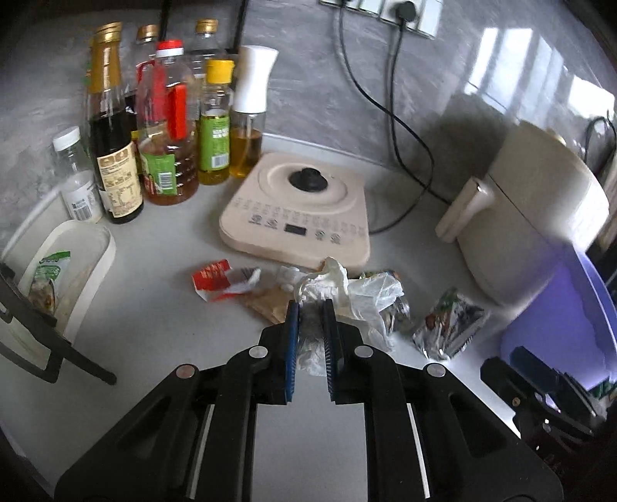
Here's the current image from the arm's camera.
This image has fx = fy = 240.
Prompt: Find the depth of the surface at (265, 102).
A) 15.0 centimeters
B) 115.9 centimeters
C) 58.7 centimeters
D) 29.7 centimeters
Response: D

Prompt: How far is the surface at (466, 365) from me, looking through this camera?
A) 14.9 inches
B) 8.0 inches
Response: B

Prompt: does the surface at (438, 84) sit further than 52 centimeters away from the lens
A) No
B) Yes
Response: A

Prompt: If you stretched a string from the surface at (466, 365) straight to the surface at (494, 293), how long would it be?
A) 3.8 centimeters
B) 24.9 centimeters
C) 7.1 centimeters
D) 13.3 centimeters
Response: D

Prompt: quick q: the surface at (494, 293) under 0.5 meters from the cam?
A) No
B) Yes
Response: B

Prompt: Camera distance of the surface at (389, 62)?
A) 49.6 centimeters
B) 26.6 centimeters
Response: B

